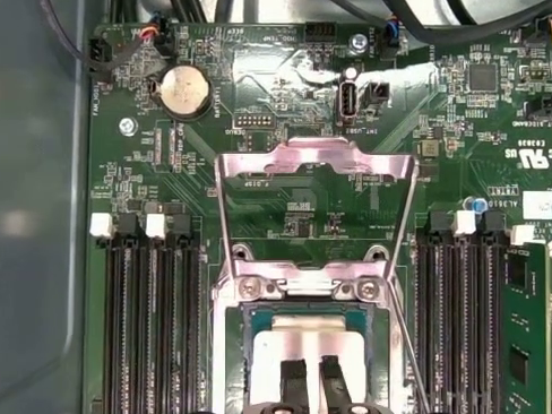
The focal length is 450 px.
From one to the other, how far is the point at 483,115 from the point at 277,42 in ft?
0.297

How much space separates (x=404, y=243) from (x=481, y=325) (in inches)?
1.71

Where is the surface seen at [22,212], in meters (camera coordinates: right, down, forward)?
(-0.081, 0.002, 0.145)

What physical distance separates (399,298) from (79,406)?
13.6cm

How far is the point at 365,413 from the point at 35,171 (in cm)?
12.8

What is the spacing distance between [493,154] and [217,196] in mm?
114

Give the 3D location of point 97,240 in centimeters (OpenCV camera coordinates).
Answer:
(-6.7, 1.3, 17.1)

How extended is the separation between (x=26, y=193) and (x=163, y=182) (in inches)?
2.03

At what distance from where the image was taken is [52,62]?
161mm

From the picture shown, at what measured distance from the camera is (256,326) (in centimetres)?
17.6

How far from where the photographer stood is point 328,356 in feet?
0.540

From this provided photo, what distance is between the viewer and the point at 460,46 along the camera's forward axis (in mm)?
183

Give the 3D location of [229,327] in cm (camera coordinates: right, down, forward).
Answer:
(-1.9, 4.8, 18.0)

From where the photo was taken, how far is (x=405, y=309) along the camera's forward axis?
0.587ft

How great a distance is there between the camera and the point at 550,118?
18.1cm

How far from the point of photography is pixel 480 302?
17.6 cm

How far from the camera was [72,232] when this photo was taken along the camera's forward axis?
0.584 feet

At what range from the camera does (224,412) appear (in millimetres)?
180
